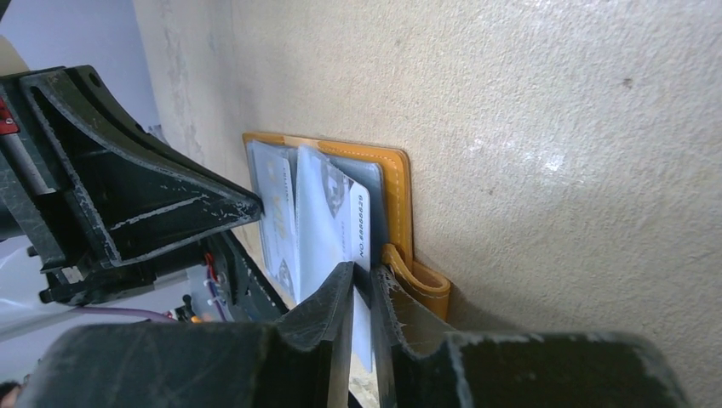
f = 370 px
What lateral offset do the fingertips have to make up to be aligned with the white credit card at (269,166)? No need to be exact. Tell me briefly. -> Roughly 5cm to the left.
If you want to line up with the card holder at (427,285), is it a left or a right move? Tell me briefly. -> My answer: right.
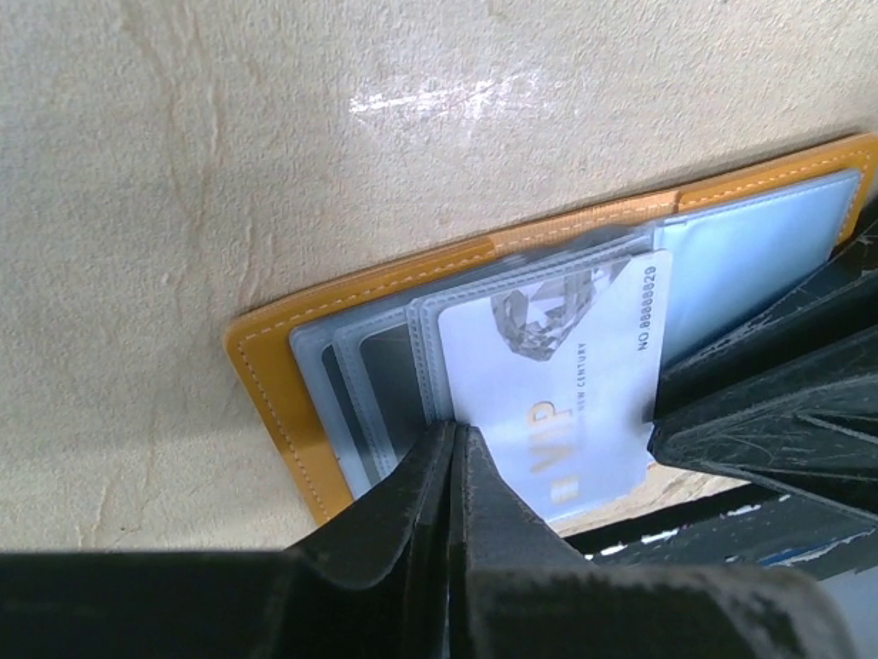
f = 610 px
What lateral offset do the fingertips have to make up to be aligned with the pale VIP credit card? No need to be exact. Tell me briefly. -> Roughly 2cm to the right.
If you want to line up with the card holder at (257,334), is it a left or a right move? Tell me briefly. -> My answer: left.
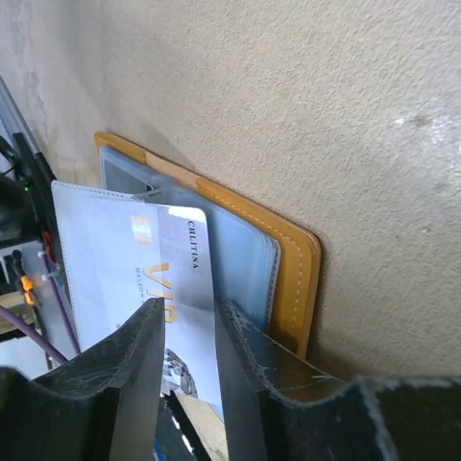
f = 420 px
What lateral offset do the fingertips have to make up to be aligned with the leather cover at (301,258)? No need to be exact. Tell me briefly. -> Roughly 3cm to the right.
